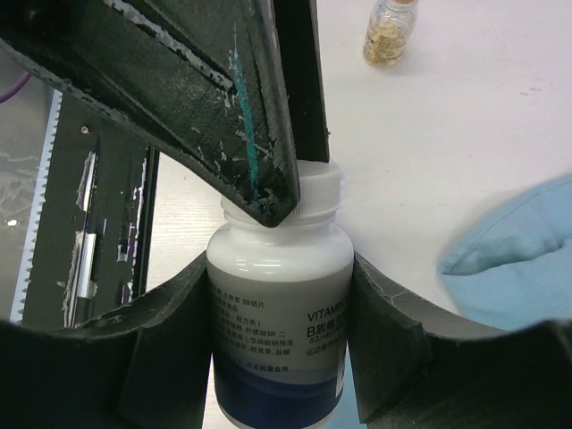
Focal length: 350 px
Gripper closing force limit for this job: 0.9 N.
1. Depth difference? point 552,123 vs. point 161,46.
13.2 in
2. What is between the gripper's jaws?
A white vitamin bottle with a dark blue lower part is between the gripper's jaws.
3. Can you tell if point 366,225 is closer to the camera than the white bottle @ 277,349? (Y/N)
N
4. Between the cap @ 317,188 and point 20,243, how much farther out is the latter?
11.2 in
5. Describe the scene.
A black gripper is around a white and dark blue vitamin bottle above a pale tabletop. A light blue cloth lies to the right, and a small clear jar with yellowish contents stands at the top. On the left is a black case or tray holding slim tools, next to a clear plastic edge.
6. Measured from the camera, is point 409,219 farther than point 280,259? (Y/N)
Y
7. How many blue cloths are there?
There is one blue cloth.
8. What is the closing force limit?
The closing force limit is 0.9 N.
